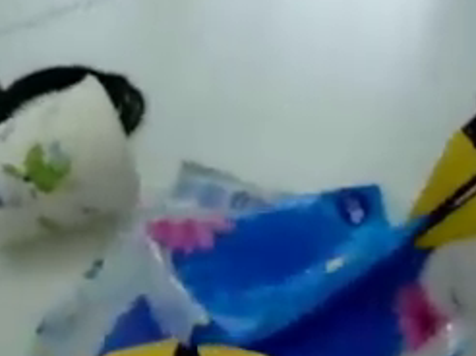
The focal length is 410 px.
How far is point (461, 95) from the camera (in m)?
0.37
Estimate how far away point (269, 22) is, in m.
0.44
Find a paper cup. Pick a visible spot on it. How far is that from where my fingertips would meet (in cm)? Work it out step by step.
Where the fingertips would meet: at (175, 327), depth ≈ 12.4 cm
Paper cup: at (53, 171), depth ≈ 17.3 cm
Ahead = object depth − fingertip depth = 17.3 − 12.4 = 4.9 cm
Right of the fingertips ≈ -5.4 cm
Down from the fingertips ≈ -5.0 cm
Straight-line distance = √(ahead² + right² + down²) = √(4.9² + (-5.4)² + (-5.0)²) = 8.8 cm
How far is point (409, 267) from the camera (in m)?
0.16
